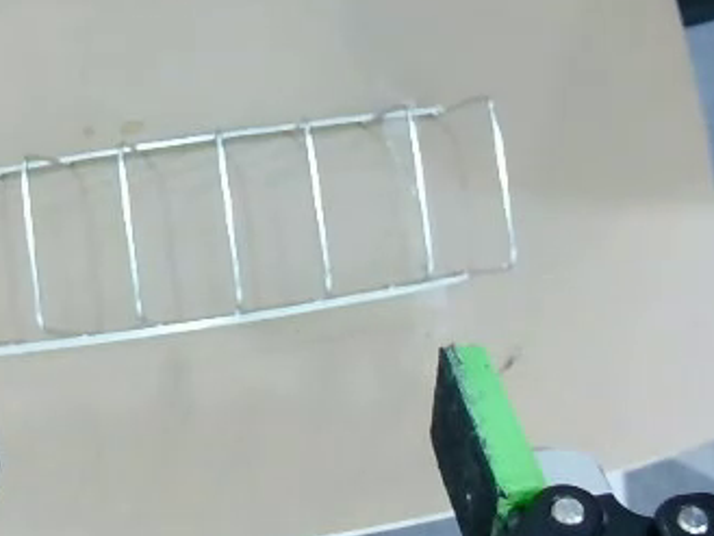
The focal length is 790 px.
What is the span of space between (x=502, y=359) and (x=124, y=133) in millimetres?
225

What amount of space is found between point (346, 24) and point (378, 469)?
228 mm

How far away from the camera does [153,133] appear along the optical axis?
38.0 cm

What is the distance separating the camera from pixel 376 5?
39.6 cm

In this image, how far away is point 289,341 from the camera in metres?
0.39

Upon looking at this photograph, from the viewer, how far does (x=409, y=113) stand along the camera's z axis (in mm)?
397

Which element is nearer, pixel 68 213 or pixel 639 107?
pixel 68 213

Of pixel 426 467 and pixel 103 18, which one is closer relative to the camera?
pixel 103 18

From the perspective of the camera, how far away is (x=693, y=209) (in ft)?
1.40

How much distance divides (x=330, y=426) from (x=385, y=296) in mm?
71

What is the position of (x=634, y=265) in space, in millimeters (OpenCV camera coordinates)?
(154, 1, 420)

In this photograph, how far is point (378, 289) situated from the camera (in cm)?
39.7

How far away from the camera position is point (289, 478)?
0.39 meters

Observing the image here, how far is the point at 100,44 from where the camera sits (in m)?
0.38

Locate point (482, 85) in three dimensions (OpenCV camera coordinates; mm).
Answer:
(68, -94, 405)

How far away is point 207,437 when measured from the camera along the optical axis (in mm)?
385

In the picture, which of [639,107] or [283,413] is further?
[639,107]

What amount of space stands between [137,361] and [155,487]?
66mm

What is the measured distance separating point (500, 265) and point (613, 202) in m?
0.07

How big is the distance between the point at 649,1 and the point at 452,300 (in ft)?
0.68

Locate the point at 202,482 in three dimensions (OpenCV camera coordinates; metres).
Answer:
(-0.075, 0.109, 0.385)
